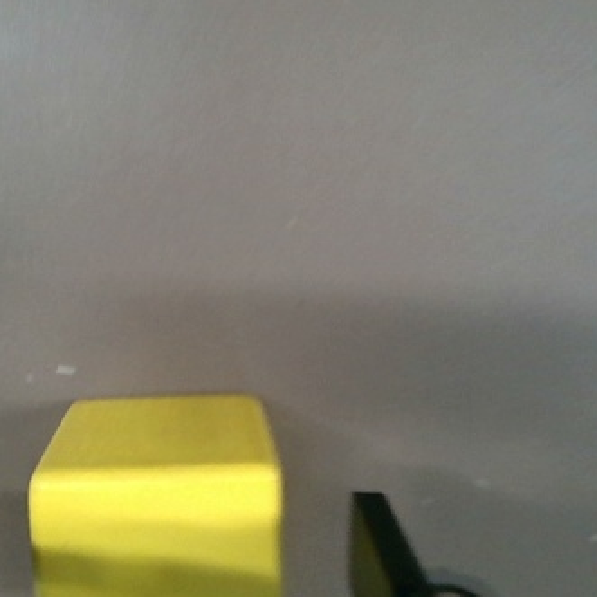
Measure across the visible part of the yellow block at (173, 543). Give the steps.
Actual span: about 4.8 cm
Opposite edges: (31, 543), (280, 543)
Span in pixels = 280 - 31 = 249 px
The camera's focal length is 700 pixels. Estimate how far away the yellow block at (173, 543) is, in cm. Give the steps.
Distance from the camera = focal length * actual span / span in pixels = 700 * 4.8 / 249 = 13.5 cm
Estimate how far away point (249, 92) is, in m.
0.173
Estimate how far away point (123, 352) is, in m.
0.181
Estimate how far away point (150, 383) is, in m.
0.182
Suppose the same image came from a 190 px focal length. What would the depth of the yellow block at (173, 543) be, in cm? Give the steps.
Distance from the camera = focal length * actual span / span in pixels = 190 * 4.8 / 249 = 3.7 cm
